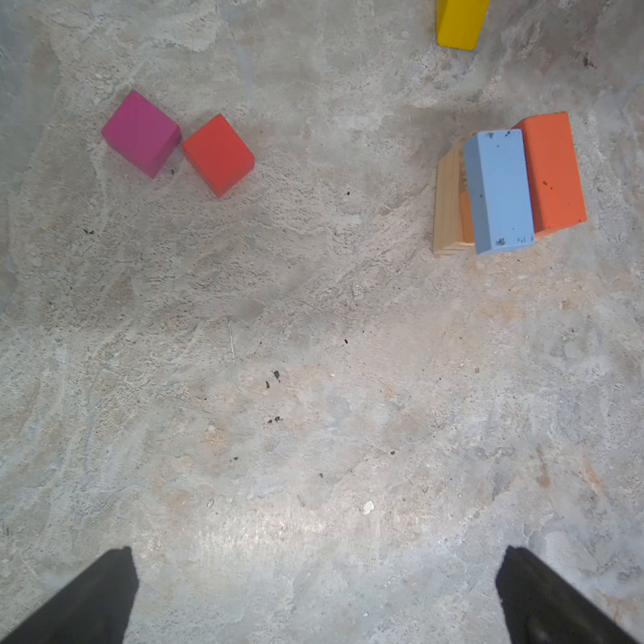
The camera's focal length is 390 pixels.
Question: Which is positioned farther from the gripper's fingertips, the orange block at 548,138 or the blue block at 498,189?
Answer: the orange block

Question: Which object is farther from the gripper's fingertips in 3D space, the printed block at 218,152 or the yellow block at 463,11?
Answer: the yellow block

Question: For a robot that picked up the magenta block at 140,130, which way would it carry it to reach the blue block at 498,189, left or right in the frame?
Answer: right

Question: Considering only the image's vertical axis, to reach the yellow block at 463,11, which way does the magenta block at 140,130 need to move?
Answer: up

